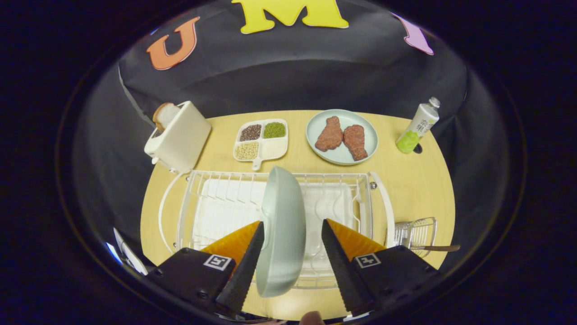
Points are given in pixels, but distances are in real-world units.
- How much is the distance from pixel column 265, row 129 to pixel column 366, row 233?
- 42.9 centimeters.
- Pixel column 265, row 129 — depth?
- 44.5 centimeters.
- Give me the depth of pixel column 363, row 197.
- 30.4 centimeters.
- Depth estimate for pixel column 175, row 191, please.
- 36.9 centimeters.
